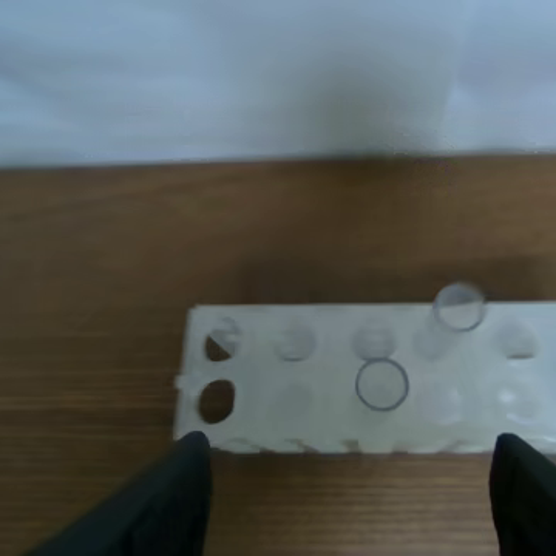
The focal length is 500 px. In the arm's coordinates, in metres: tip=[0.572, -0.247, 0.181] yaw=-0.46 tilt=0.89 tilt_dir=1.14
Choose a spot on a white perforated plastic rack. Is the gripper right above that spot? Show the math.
White perforated plastic rack: pixel (403, 410)
Going straight down, the gripper lands at: (362, 491)
Error right in the picture ≈ 0.017 m
Error up in the picture ≈ 0.027 m
Picture right, in the arm's axes = (cos(yaw), sin(yaw)) = (cos(-0.46), sin(-0.46)) = (0.896, -0.444)
Picture up, in the arm's axes = (-sin(yaw), cos(yaw)) = (0.444, 0.896)
Move = error right × picture right + error up × picture up = 0.017 × (0.896, -0.444) + 0.027 × (0.444, 0.896) = (0.027, 0.017) m
Target = tip + move = (0.572, -0.247) + (0.027, 0.017) = (0.599, -0.230) m
Distance to move = √(0.027² + 0.017²) = 0.032 m
Lined up (within 0.02 m)? 0.032 ≥ 0.02, so no
